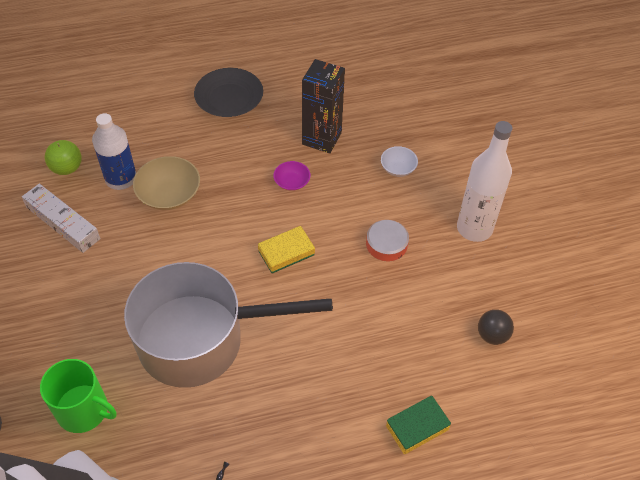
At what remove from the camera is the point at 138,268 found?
162.5cm

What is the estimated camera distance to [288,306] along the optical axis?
1.428m

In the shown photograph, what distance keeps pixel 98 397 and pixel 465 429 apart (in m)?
0.637

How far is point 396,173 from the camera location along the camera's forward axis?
1.739 m

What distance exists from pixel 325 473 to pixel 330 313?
0.314m

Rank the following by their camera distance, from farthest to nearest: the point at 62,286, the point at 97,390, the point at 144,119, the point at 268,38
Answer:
1. the point at 268,38
2. the point at 144,119
3. the point at 62,286
4. the point at 97,390

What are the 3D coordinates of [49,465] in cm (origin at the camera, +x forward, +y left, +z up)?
(111.6, 37.0, -30.8)

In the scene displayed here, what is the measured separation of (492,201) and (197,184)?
0.607m

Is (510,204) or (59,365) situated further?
(510,204)

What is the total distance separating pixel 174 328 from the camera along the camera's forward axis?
154.4cm

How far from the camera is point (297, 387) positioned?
4.863 ft

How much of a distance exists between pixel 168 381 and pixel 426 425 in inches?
18.29

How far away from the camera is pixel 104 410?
143.6 cm

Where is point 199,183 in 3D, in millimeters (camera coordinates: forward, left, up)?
(1700, 251, 118)

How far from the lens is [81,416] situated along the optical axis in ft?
4.522

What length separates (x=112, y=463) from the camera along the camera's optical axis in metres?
1.396

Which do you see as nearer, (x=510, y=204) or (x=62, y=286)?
(x=62, y=286)
